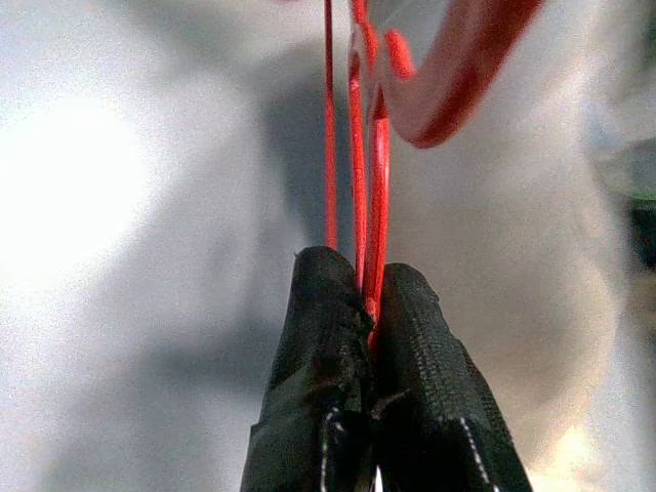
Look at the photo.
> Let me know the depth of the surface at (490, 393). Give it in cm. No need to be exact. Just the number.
6
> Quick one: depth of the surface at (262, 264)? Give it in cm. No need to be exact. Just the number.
22
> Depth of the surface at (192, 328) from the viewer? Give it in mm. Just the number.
194
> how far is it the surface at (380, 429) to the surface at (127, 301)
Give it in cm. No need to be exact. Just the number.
16
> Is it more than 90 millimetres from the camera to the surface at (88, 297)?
yes
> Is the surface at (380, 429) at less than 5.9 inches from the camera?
yes
